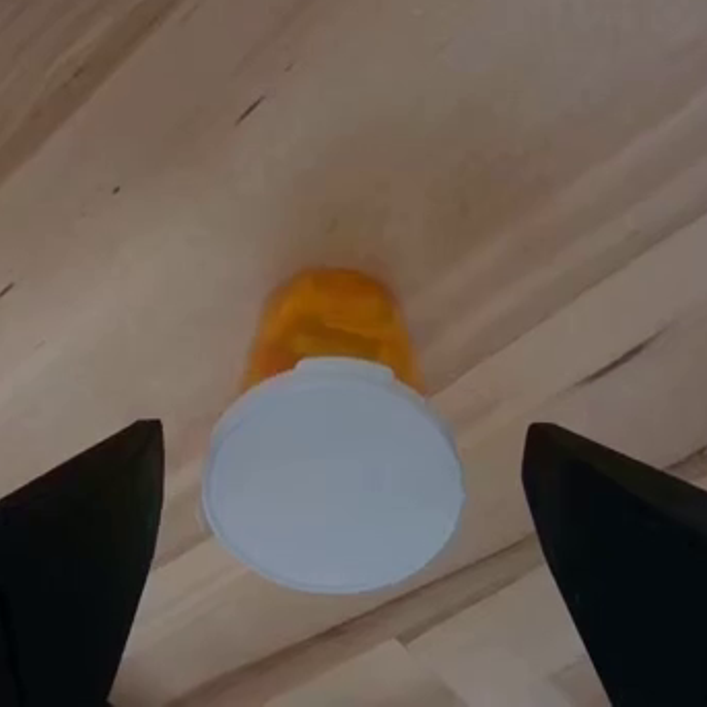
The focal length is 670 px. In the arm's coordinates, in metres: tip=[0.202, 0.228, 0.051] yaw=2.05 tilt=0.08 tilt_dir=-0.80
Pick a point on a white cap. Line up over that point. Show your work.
White cap: at (330, 493)
Going straight down, the gripper lands at: (358, 458)
Gap right in the image: about -0.004 m
Gap up in the image: about -0.006 m
Image right, in the arm's axes = (cos(yaw), sin(yaw)) = (cos(2.05), sin(2.05)) = (-0.461, 0.887)
Image up, in the arm's axes = (-sin(yaw), cos(yaw)) = (-0.887, -0.461)
Move = gap right * image right + gap up * image up = -0.004 * (-0.461, 0.887) + (-0.006) * (-0.887, -0.461) = (0.007, -0.001) m
Target = tip + move = (0.202, 0.228) + (0.007, -0.001) = (0.209, 0.227) m
Distance to move = sqrt(0.007^2 + (-0.001)^2) = 0.007 m
Lined up to begin with (within 0.02 m)? 0.007 < 0.02, so yes
